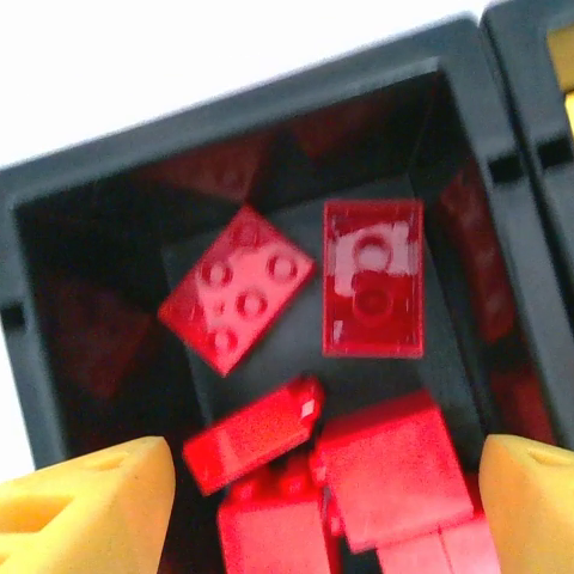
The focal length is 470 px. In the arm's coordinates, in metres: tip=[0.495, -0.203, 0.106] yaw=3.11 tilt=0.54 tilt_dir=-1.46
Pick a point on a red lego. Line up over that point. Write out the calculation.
Red lego: pixel (373, 238)
Going straight down, the gripper lands at: (342, 399)
Gap right in the picture ≈ 0.011 m
Gap up in the picture ≈ 0.055 m
Picture right, in the arm's axes = (cos(yaw), sin(yaw)) = (cos(3.11), sin(3.11)) = (-1.000, 0.032)
Picture up, in the arm's axes = (-sin(yaw), cos(yaw)) = (-0.032, -1.000)
Move = gap right · picture right + gap up · picture up = 0.011 · (-1.000, 0.032) + 0.055 · (-0.032, -1.000) = (-0.013, -0.055) m
New position = tip + move = (0.495, -0.203) + (-0.013, -0.055) = (0.482, -0.258) m
Distance to move = √((-0.013)² + (-0.055)²) = 0.057 m
Lined up to begin with (within 0.02 m)? 0.057 ≥ 0.02, so no
